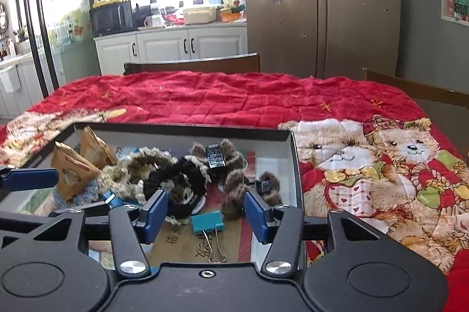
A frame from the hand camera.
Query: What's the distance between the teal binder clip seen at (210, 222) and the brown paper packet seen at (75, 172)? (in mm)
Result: In the real scene, the teal binder clip seen at (210, 222) and the brown paper packet seen at (75, 172) are separated by 146 mm, point to point.
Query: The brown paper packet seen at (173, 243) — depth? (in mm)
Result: Seen from the camera, the brown paper packet seen at (173, 243) lies at a depth of 199 mm.
